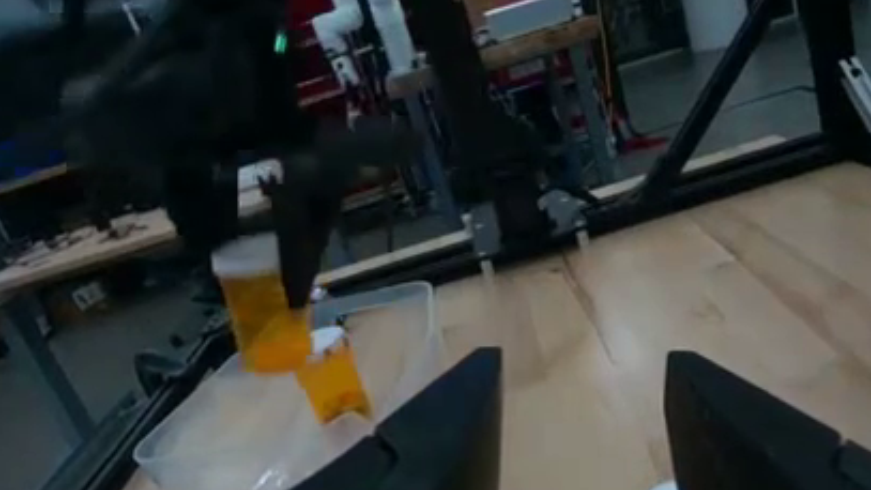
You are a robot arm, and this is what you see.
Still short of the round white cap near [245, 257] after the jaws advance 5 inches straight ahead? True or false?
true

left or right of the jaws: the round white cap near [245, 257]
Tell me briefly.
My answer: left.

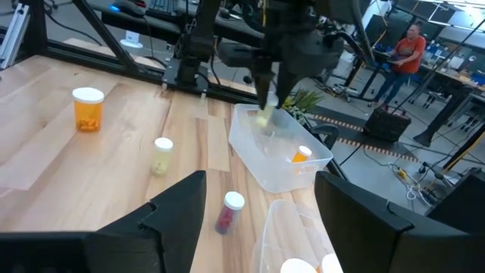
Still short of the orange medicine bottle near [88, 95] after the jaws advance 7 inches straight ahead? True or false?
true

left or right of the jaws: the orange medicine bottle near [88, 95]
Tell me briefly.
My answer: left.

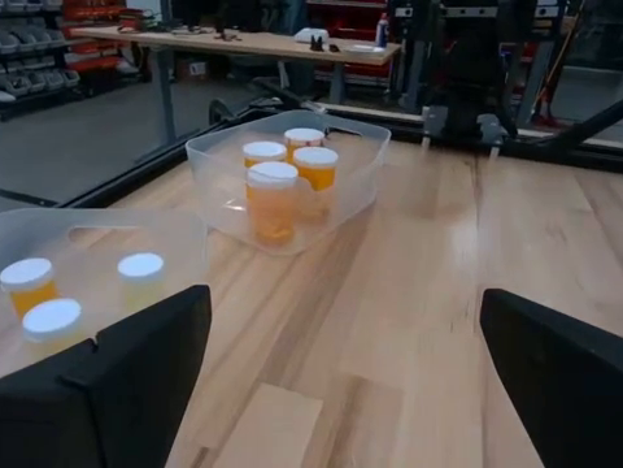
Still short of the orange medicine bottle near [26, 277] after the jaws advance 8 inches straight ahead? True or false?
false

left or right of the jaws: the round white cap near [139, 265]
Tell me briefly.
My answer: left.

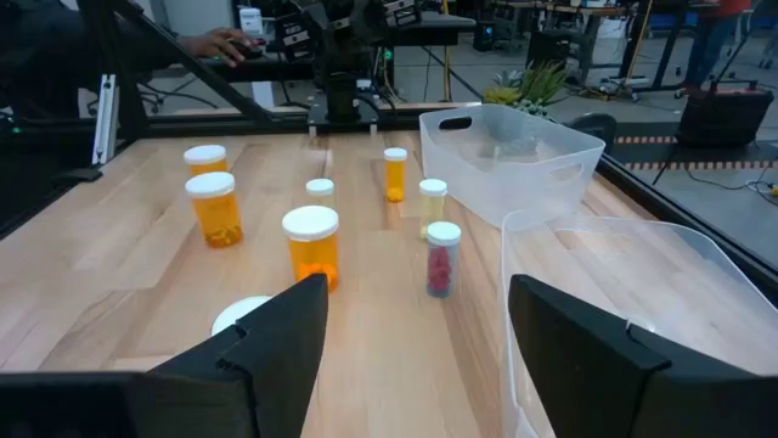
Still short of the round white cap near [444, 232] after the jaws advance 4 inches straight ahead? True or false?
true

left or right of the jaws: the round white cap near [444, 232]
Tell me briefly.
My answer: right.

